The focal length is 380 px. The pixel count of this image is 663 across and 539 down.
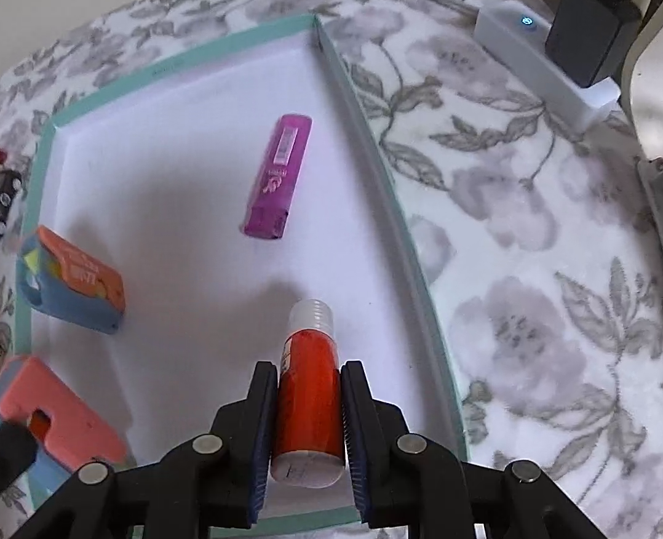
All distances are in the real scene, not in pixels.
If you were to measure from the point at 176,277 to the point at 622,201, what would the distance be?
0.909 feet

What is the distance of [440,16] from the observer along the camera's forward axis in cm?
25.4

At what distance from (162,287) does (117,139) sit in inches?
5.34

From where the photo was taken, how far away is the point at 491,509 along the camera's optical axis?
66 millimetres

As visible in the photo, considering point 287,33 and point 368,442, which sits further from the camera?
point 287,33

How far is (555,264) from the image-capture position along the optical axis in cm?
18.0

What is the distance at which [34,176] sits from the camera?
20.9 centimetres

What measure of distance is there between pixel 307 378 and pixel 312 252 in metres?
0.093

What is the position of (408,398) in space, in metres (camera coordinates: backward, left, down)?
(-0.166, -0.036, 0.059)

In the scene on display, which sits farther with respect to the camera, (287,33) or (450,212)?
(287,33)

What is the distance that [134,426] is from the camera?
172 mm

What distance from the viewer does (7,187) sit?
0.234m

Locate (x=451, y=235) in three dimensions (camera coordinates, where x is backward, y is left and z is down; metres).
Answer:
(-0.192, -0.063, -0.018)

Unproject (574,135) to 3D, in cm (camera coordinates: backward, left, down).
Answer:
(-20.6, -16.6, -9.0)

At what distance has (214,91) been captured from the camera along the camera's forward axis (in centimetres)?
24.2

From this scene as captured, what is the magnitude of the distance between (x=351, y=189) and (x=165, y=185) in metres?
0.117

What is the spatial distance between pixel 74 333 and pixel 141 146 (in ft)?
0.447

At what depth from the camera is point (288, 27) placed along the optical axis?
230mm

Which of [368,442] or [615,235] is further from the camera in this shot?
[615,235]

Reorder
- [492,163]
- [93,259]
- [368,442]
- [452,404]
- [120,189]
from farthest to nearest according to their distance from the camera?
[120,189] → [492,163] → [93,259] → [452,404] → [368,442]

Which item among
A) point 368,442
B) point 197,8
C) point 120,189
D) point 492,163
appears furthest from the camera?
point 197,8

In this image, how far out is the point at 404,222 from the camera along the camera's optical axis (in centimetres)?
16.2

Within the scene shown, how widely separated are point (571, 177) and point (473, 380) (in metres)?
0.139
